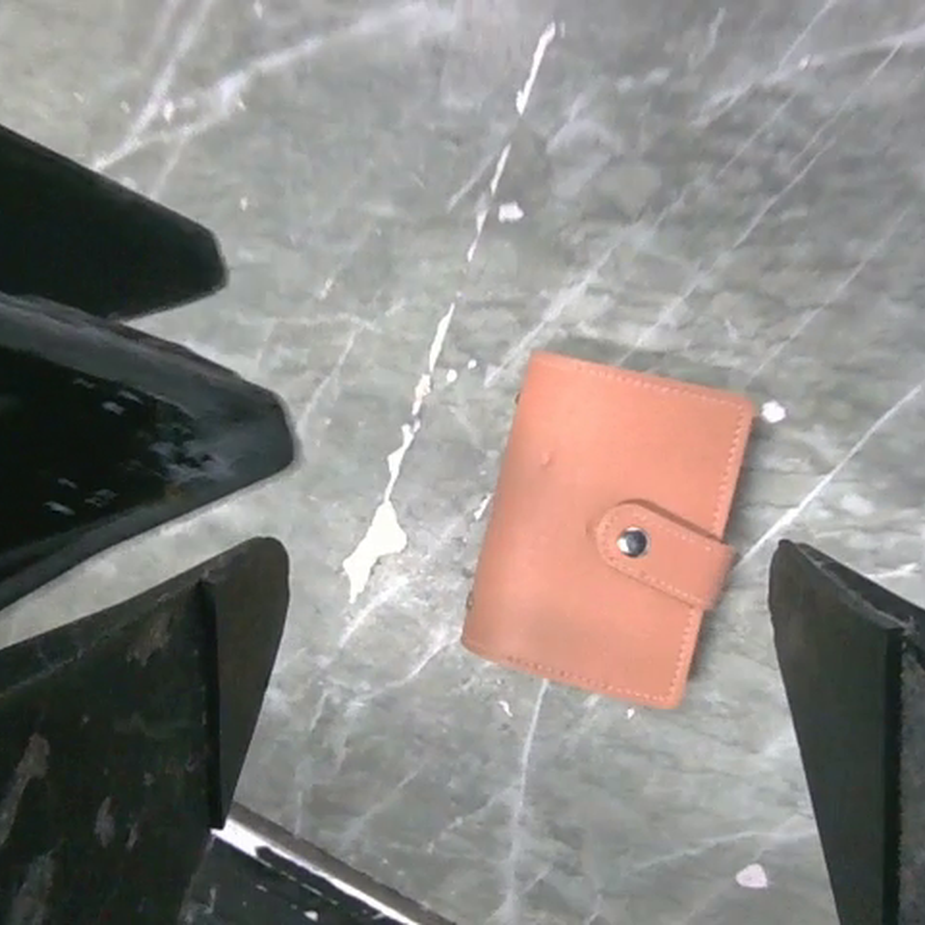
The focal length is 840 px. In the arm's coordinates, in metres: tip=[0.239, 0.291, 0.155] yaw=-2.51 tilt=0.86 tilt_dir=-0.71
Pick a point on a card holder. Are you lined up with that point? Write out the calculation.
Card holder: at (602, 567)
Going straight down, the gripper lands at: (639, 504)
Offset right in the picture ≈ -0.012 m
Offset up in the picture ≈ -0.021 m
Picture right, in the arm's axes = (cos(yaw), sin(yaw)) = (cos(-2.51), sin(-2.51)) = (-0.807, -0.590)
Picture up, in the arm's axes = (-sin(yaw), cos(yaw)) = (0.590, -0.807)
Move = offset right × picture right + offset up × picture up = -0.012 × (-0.807, -0.590) + (-0.021) × (0.590, -0.807) = (-0.003, 0.024) m
Target = tip + move = (0.239, 0.291) + (-0.003, 0.024) = (0.236, 0.315) m
Length of the move = √((-0.003)² + 0.024²) = 0.024 m
Lined up (within 0.02 m)? 0.024 ≥ 0.02, so no
